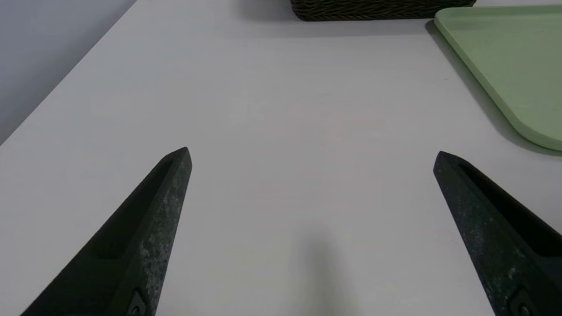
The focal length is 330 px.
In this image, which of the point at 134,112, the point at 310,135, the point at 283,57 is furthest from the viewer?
the point at 283,57

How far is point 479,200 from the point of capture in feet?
0.301

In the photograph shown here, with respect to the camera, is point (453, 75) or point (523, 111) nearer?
point (523, 111)

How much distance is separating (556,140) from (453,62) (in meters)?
0.141

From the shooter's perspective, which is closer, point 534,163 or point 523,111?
point 534,163

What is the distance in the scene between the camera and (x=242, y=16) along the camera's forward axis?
0.468 meters

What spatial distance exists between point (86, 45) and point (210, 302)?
1.332 feet

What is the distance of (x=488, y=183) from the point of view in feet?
0.319

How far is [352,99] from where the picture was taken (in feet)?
0.991

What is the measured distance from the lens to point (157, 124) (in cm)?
29.0

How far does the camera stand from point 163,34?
43.3cm

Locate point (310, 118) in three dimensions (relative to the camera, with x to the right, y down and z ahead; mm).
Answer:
(25, -34, 284)

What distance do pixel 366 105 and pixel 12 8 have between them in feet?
1.188

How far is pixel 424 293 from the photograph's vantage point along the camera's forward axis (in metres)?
0.169

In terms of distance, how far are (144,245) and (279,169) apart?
16.5 cm

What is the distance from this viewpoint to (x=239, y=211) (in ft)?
0.706

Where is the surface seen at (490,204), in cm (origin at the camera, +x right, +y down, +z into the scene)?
(5.8, 1.3, 9.0)

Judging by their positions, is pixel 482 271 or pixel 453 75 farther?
pixel 453 75

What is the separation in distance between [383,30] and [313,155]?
0.245m

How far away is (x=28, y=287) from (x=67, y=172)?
0.311 feet

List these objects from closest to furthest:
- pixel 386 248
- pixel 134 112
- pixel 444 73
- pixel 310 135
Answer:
pixel 386 248 → pixel 310 135 → pixel 134 112 → pixel 444 73

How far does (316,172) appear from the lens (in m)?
0.237

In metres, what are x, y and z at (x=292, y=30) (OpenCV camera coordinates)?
(0.015, -0.162, 0.422)
